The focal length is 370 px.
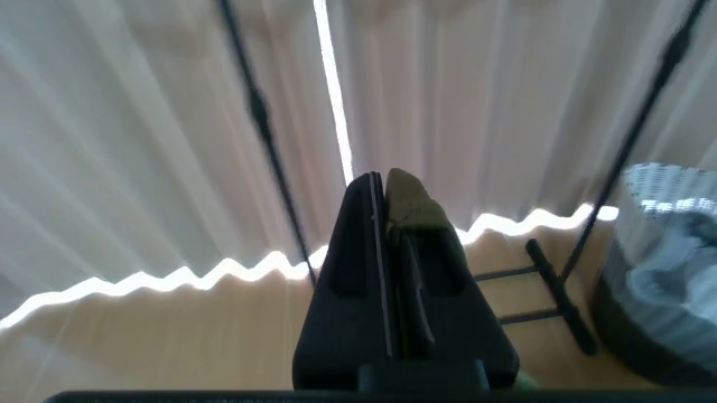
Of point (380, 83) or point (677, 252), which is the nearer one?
point (677, 252)

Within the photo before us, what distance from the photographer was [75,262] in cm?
129.9

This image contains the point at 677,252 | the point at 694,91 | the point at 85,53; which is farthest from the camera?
the point at 694,91

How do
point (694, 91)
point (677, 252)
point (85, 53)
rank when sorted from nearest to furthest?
point (677, 252), point (85, 53), point (694, 91)

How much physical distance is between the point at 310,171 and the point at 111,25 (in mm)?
591

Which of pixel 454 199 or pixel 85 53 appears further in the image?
pixel 454 199

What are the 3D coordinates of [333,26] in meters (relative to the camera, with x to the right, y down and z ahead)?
(-0.048, -0.379, 0.799)

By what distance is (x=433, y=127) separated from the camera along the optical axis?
1017mm

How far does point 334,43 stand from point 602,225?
1.138m

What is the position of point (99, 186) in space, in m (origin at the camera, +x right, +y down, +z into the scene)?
(-0.753, -0.041, 1.074)

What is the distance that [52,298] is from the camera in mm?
1382

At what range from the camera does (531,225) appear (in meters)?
1.333

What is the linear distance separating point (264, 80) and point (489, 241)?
951 mm

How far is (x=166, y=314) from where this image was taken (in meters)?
1.287

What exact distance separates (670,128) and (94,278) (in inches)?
78.97

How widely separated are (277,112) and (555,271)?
102.1 centimetres

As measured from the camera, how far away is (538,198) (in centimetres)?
122.9

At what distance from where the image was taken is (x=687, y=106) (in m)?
1.046

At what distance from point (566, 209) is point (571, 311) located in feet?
1.243

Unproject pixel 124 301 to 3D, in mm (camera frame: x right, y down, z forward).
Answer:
(-846, 373, 1339)

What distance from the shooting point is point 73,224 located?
117.1cm

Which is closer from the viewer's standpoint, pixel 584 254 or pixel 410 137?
pixel 410 137

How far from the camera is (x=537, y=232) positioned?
1335 millimetres
